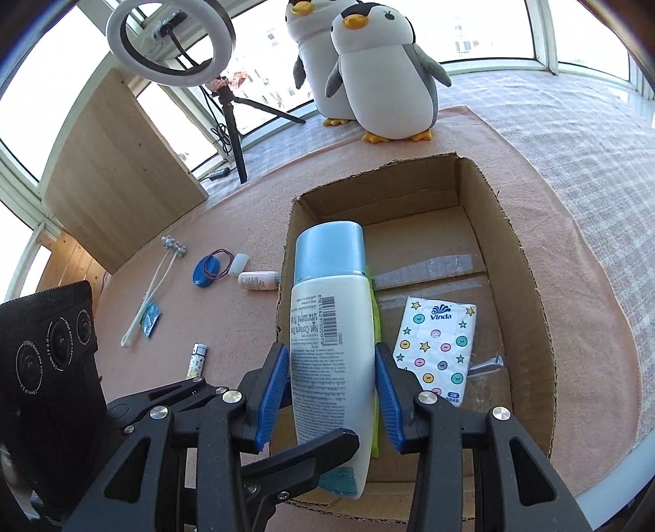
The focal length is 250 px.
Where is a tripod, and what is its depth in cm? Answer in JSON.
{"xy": [226, 96], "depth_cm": 34.6}
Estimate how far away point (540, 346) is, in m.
0.105
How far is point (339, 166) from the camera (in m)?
0.338
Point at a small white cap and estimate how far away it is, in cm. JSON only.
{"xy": [240, 261], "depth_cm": 31.7}
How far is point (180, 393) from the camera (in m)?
0.126
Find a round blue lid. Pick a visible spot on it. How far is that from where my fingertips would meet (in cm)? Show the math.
Where the fingertips would meet: pixel (331, 353), depth ≈ 12.9 cm
Round blue lid: pixel (328, 250), depth ≈ 12.0 cm
Ahead = object depth - fingertip depth = 12.0 - 12.9 = -0.9 cm
Right of the fingertips ≈ -0.1 cm
Down from the fingertips ≈ -5.3 cm
Distance = √(ahead² + right² + down²) = √((-0.9)² + (-0.1)² + (-5.3)²) = 5.4 cm
